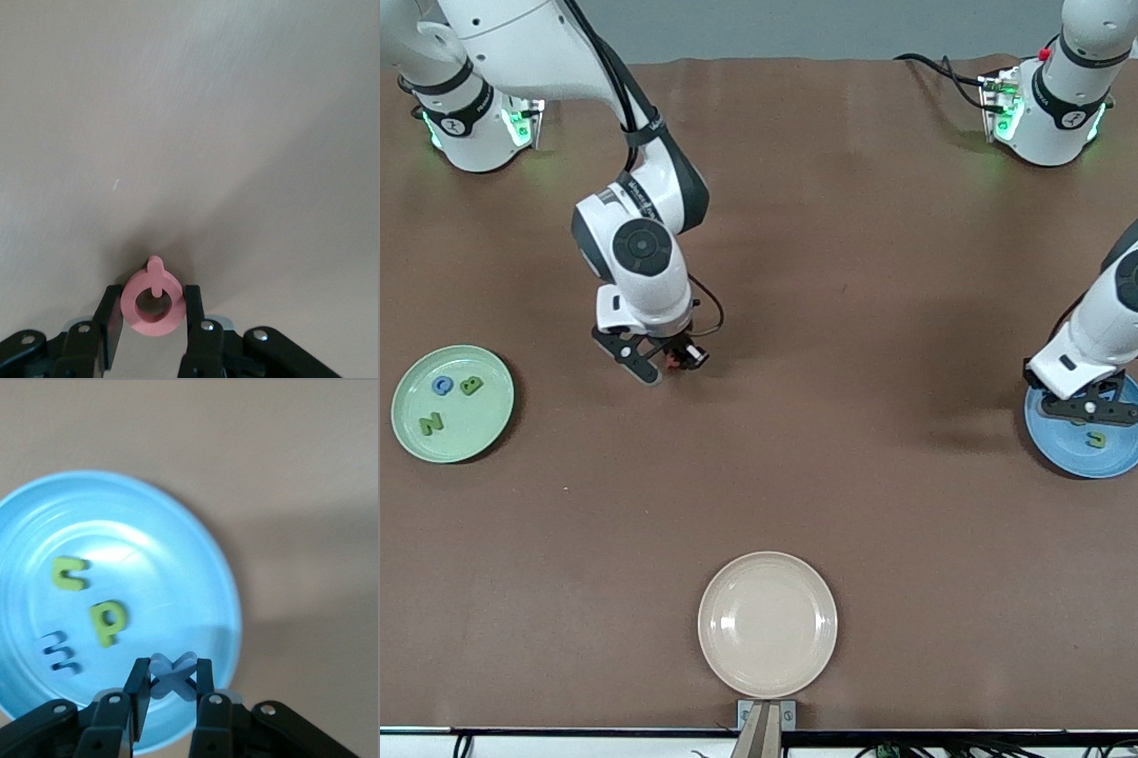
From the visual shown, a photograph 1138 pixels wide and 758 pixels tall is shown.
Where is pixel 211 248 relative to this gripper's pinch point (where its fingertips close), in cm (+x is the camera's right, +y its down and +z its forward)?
(3.1, -2.9, 0.0)

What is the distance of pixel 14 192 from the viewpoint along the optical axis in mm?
150

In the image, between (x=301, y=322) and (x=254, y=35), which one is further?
(x=301, y=322)

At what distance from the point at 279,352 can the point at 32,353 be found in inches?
3.26

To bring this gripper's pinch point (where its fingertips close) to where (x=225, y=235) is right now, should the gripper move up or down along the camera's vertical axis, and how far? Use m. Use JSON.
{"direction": "up", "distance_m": 0.036}

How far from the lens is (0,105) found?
0.476 ft

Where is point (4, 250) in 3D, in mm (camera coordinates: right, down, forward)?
(-96, 32, 153)

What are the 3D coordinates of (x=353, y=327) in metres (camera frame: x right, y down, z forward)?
(0.093, 0.078, 0.176)

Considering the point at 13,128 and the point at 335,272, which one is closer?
the point at 13,128

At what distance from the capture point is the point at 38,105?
0.481ft

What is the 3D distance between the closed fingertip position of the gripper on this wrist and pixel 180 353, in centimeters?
3.5

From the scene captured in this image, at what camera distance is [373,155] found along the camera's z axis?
0.165 metres

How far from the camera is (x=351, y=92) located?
0.160 metres

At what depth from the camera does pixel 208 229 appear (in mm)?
162

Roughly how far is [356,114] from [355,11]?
0.165 feet

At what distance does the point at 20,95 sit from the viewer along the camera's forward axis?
0.477 ft

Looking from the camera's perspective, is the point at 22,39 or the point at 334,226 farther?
the point at 334,226

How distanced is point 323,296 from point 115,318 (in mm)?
114

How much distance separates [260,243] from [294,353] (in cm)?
7.0

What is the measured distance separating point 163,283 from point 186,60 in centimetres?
11.0

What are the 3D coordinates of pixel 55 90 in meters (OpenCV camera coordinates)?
(-0.066, -0.049, 0.147)

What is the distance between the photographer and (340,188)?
16.6 centimetres

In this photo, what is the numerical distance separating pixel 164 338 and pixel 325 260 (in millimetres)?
98

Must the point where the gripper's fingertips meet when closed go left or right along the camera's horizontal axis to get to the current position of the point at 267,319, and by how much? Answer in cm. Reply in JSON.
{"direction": "right", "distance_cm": 6.3}

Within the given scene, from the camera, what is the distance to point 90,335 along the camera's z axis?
0.109 m
